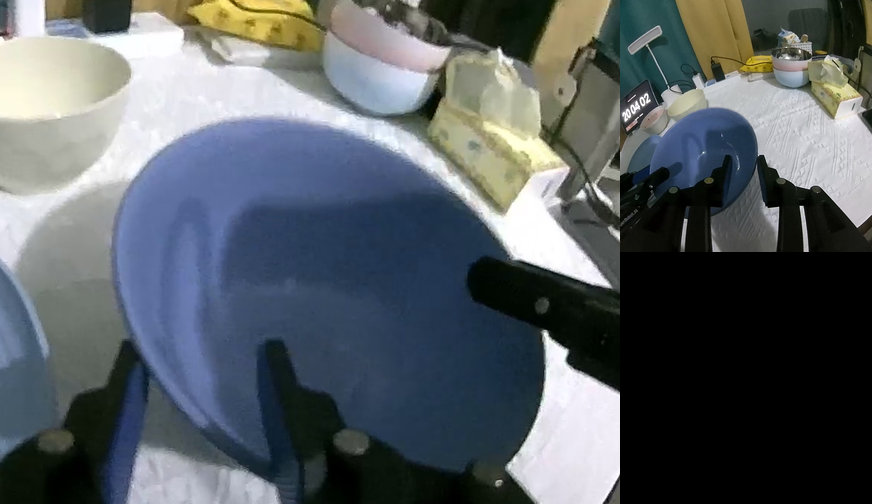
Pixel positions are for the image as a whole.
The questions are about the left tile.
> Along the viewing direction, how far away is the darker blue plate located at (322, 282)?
Roughly 0.223 m.
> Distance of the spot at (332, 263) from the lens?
Roughly 0.225 m.
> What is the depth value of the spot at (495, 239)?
Roughly 0.193 m.
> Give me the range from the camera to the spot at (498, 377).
Roughly 0.168 m.
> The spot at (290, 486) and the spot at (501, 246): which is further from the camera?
The spot at (501, 246).
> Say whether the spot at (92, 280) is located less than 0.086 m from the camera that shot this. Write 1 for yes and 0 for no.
0
